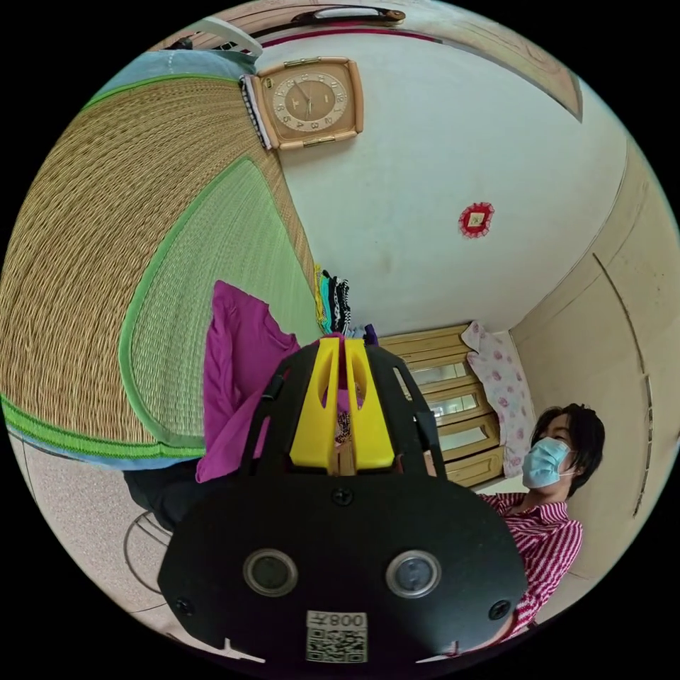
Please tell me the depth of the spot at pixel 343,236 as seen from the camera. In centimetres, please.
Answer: 138.4
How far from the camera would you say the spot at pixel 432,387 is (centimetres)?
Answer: 259.5
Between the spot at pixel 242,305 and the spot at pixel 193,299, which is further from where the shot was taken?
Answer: spot at pixel 242,305
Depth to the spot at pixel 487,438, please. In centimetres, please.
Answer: 209.2
